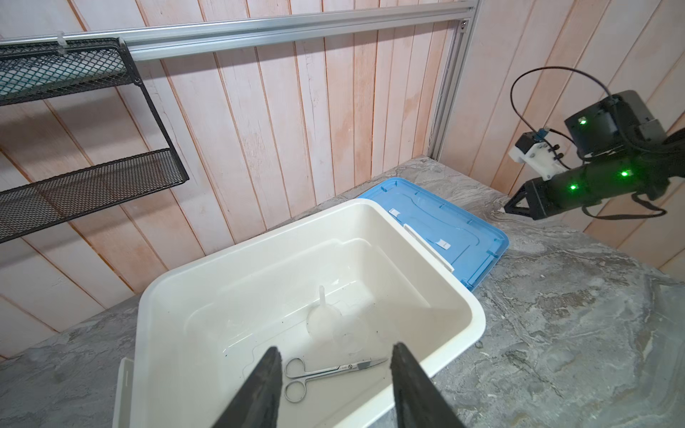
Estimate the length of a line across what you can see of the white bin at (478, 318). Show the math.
True size ≈ 35.2 cm
Edges: (118, 408), (454, 276)
Size in pixels = √((454 - 118)² + (408 - 276)²) = 361 px
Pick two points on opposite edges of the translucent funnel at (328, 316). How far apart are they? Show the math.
True size ≈ 5.6 cm
Edges: (310, 309), (339, 321)
Size in pixels = √((339 - 310)² + (321 - 309)²) = 31 px
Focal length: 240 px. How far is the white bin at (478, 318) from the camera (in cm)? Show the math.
Depth = focal length · true size / size in pixels = 240 · 35.2 / 361 = 23.4 cm
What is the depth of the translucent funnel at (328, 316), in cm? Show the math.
Depth = focal length · true size / size in pixels = 240 · 5.6 / 31 = 43.4 cm
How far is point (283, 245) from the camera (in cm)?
35.4
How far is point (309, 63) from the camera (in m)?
0.471
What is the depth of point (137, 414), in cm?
19.3
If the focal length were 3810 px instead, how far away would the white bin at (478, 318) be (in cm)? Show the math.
Depth = focal length · true size / size in pixels = 3810 · 35.2 / 361 = 371.5 cm
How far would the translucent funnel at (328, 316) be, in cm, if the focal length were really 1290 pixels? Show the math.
Depth = focal length · true size / size in pixels = 1290 · 5.6 / 31 = 233.0 cm
